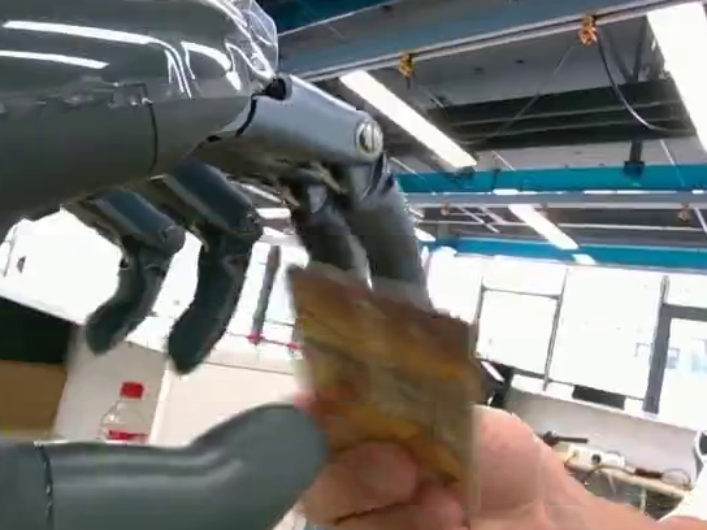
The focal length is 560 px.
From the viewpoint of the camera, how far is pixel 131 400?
0.74 metres

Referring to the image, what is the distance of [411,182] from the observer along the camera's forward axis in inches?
194.34

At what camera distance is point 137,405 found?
736mm

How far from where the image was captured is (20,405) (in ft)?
3.16

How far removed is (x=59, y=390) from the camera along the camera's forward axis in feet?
3.30

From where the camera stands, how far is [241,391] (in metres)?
0.52

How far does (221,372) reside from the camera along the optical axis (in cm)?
50.9

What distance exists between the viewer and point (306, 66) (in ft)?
10.82
